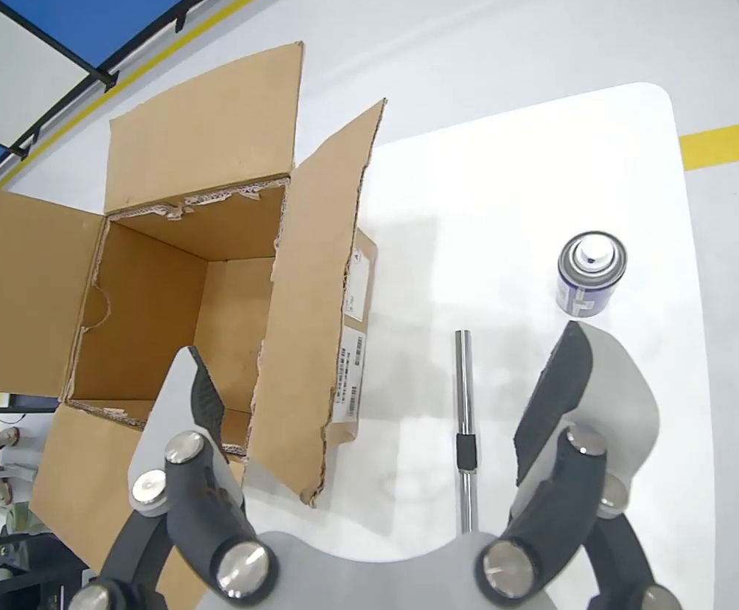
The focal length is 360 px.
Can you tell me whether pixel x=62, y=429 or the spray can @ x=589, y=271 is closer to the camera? The spray can @ x=589, y=271
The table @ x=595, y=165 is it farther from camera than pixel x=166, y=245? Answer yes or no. No
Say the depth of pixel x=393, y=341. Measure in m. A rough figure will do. 0.40 meters
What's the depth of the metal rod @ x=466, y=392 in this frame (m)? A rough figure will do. 0.35 meters
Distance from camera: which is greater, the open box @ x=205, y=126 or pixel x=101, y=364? Pixel x=101, y=364
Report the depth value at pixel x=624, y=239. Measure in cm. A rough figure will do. 32 centimeters
